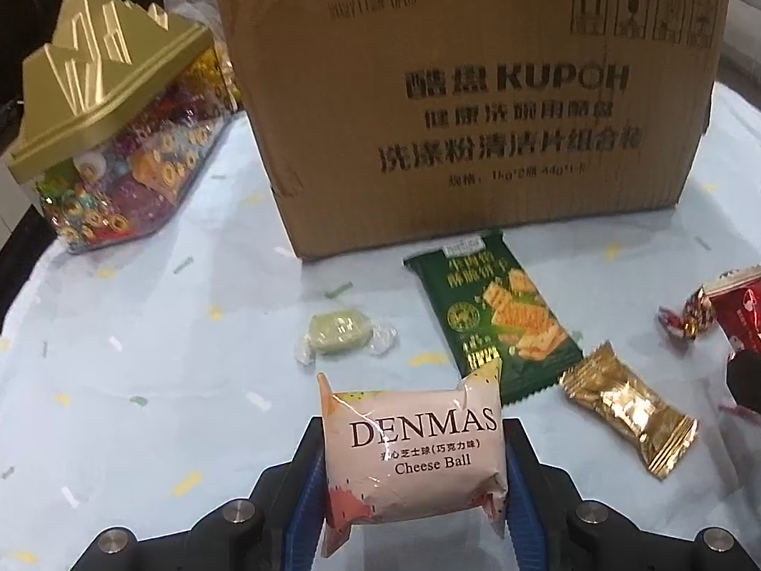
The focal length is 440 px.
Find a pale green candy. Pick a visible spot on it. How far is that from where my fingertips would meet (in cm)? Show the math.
Where the fingertips would meet: at (413, 432), depth ~ 13.1 cm
Pale green candy: at (341, 330), depth ~ 19.2 cm
Forward = object depth - fingertip depth = 19.2 - 13.1 = 6.1 cm
Right of the fingertips ~ -3.2 cm
Down from the fingertips ~ -2.9 cm
Total distance = sqrt(forward**2 + right**2 + down**2) = sqrt(6.1**2 + (-3.2)**2 + (-2.9)**2) = 7.5 cm
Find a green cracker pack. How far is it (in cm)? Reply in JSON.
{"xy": [492, 314], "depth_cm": 18.6}
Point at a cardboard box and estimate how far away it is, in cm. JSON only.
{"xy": [425, 88], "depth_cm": 16.2}
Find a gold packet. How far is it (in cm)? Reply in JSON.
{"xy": [599, 381], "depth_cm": 16.4}
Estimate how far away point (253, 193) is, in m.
0.281
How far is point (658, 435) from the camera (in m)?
0.146
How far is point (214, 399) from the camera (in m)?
0.183
